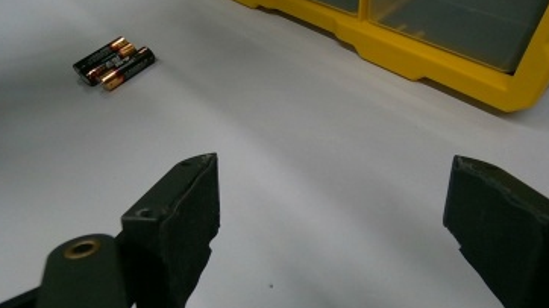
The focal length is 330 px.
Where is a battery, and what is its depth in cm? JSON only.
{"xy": [143, 59], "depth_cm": 28.2}
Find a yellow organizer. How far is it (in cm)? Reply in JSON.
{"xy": [475, 28], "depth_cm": 20.8}
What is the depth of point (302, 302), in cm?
14.9
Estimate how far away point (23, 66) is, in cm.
30.8
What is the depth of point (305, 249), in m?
0.165
